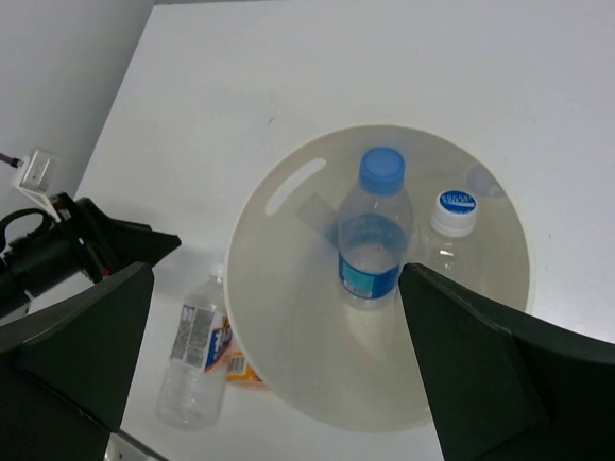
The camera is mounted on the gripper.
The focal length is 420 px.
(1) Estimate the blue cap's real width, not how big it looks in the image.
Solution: Just about 0.030 metres.
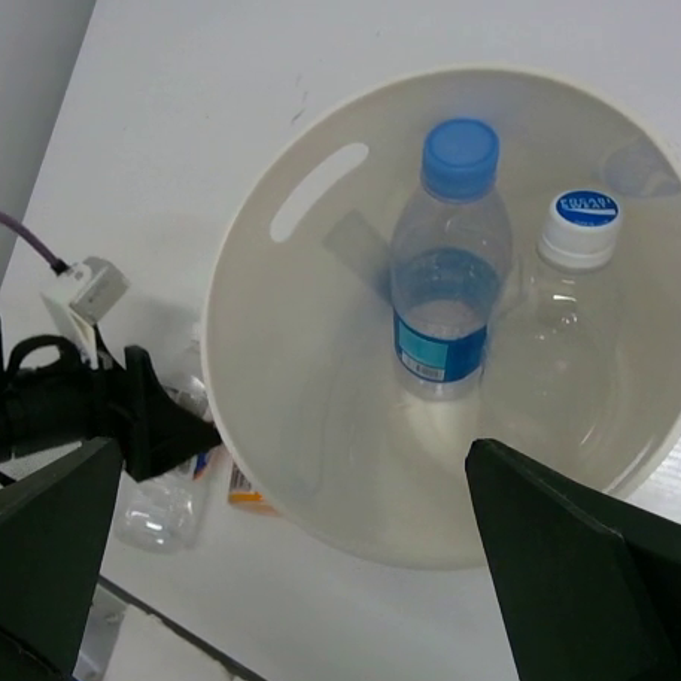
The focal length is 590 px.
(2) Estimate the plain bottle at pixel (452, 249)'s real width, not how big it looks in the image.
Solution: Just about 0.061 metres.
